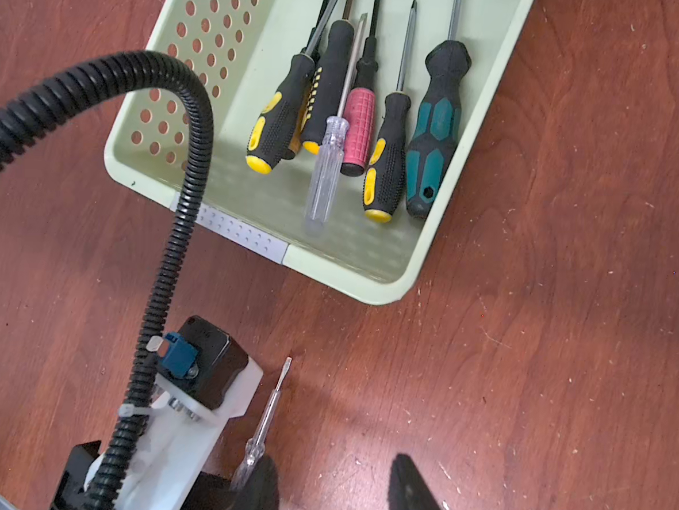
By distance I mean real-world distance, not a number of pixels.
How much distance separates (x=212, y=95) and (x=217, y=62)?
0.074ft

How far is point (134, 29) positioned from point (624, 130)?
0.411 metres

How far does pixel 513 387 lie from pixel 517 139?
145 millimetres

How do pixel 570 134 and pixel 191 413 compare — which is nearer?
pixel 191 413

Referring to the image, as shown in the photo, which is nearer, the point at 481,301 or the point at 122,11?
the point at 481,301

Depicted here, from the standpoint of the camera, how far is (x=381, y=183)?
0.249 metres

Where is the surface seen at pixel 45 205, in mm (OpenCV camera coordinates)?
(-280, -44, 368)

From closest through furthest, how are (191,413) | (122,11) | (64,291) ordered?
(191,413), (64,291), (122,11)

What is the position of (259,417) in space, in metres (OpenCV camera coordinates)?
(-0.058, 0.108, 0.274)

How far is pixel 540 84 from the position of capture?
25.1 centimetres

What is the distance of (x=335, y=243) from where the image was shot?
27.5 centimetres

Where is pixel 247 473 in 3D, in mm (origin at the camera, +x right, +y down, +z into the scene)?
(-64, 143, 269)

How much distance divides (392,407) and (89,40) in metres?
0.427

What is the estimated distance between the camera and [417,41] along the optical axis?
280 millimetres

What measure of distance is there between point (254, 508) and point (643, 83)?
11.53 inches

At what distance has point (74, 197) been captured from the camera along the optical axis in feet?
1.176

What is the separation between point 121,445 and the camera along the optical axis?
14.9cm

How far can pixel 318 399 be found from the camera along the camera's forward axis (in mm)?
264

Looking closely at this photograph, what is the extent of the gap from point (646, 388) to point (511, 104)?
17.6 centimetres

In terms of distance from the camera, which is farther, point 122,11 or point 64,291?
point 122,11

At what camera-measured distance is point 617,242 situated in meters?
0.227

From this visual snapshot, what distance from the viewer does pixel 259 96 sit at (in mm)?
312

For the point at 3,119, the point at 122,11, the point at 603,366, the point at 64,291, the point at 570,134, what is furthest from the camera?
the point at 122,11
